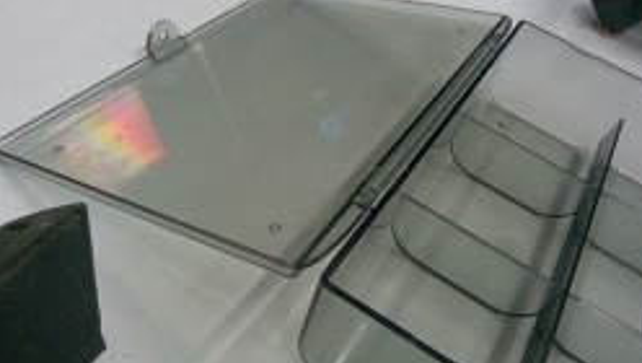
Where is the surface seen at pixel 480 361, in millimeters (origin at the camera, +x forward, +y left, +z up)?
(178, -51, -58)

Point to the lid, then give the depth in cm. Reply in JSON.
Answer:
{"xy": [262, 115], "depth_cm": 23.8}

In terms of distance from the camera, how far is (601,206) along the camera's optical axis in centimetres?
24.5

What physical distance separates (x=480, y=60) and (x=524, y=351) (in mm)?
111

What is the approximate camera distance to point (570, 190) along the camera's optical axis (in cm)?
24.9

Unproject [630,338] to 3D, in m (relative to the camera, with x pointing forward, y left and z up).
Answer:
(0.198, -0.111, -0.056)

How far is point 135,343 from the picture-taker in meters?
0.16

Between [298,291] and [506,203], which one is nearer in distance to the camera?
[298,291]

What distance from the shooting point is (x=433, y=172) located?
9.34 inches

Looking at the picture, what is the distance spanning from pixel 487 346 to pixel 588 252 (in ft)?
0.23

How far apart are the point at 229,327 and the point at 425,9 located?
0.785ft

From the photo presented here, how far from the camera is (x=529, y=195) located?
24.0 centimetres

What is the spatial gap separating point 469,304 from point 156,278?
4.14 inches

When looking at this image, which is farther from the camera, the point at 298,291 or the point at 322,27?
the point at 322,27

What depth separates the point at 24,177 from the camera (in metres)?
0.19

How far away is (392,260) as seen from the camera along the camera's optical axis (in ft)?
0.65

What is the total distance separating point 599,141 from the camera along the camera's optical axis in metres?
0.27

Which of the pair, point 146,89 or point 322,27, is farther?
point 322,27

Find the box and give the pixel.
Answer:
(547, 283)
